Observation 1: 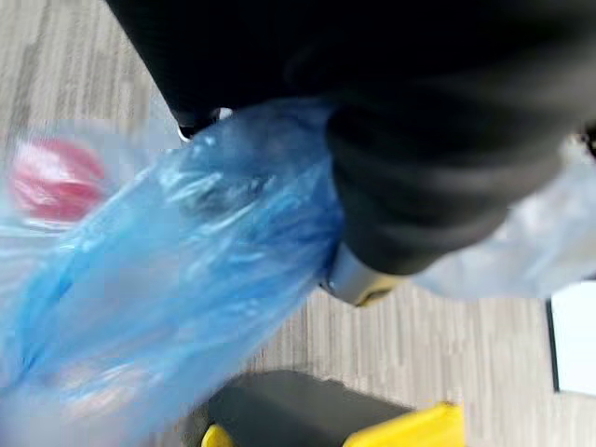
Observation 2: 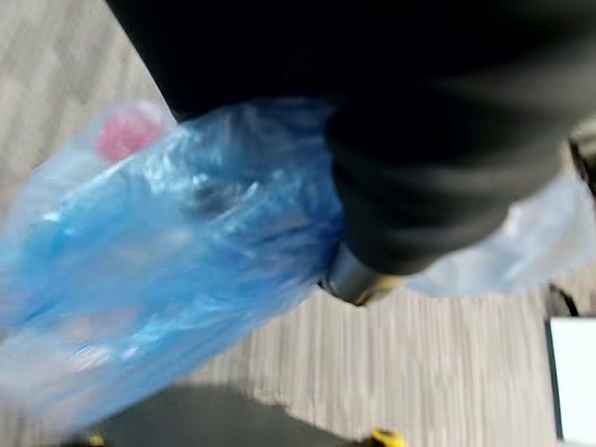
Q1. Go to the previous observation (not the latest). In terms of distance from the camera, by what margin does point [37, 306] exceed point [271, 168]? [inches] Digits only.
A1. 1.3

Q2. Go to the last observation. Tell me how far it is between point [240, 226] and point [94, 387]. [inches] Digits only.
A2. 4.8

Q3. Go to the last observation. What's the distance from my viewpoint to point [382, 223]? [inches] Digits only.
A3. 2.4

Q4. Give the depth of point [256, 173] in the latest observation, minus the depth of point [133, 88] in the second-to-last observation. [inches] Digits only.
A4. -19.3

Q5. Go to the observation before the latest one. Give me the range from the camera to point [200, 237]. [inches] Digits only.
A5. 4.8

